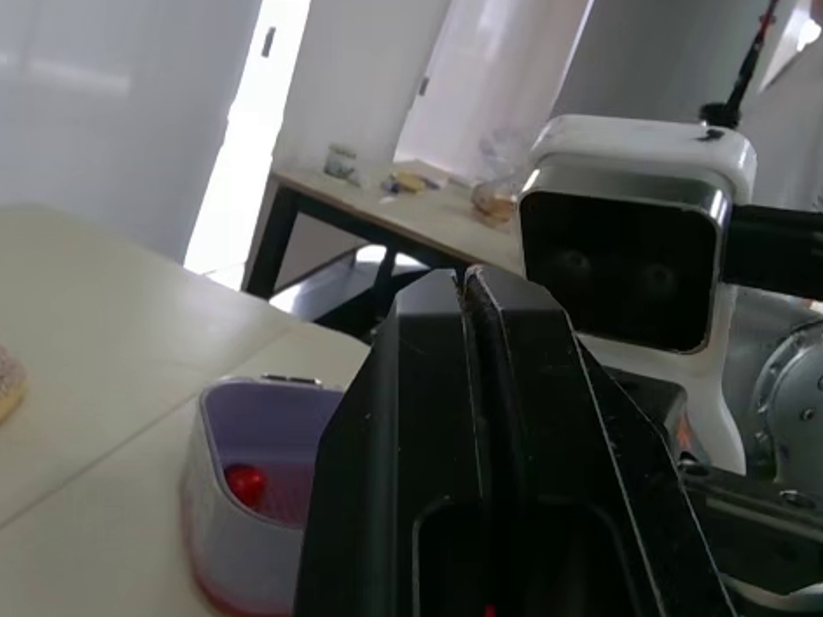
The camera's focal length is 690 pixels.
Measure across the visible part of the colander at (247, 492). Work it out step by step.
True span ≈ 15.5 cm
Opposite edges: (220, 612), (275, 376)
Span in the image = √((275 - 220)² + (612 - 376)²) = 242 px
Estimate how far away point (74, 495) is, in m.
0.41
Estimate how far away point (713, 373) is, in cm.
16.3
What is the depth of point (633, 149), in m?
0.14
